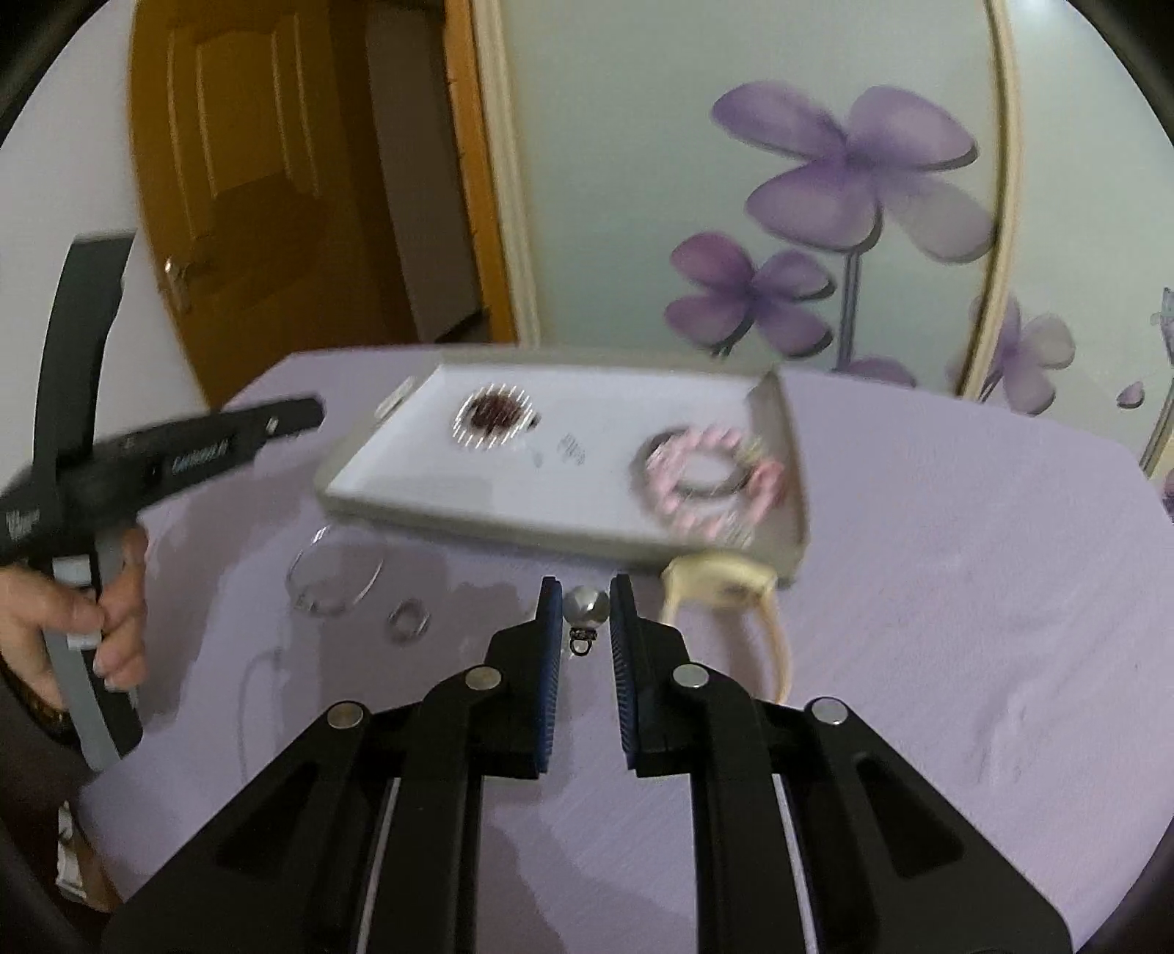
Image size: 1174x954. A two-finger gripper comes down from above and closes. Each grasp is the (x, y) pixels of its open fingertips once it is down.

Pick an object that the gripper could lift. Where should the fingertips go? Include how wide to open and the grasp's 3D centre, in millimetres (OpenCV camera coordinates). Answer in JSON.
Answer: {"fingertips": [[643, 591], [810, 682]], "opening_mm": 88, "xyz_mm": [60, 70, 182]}

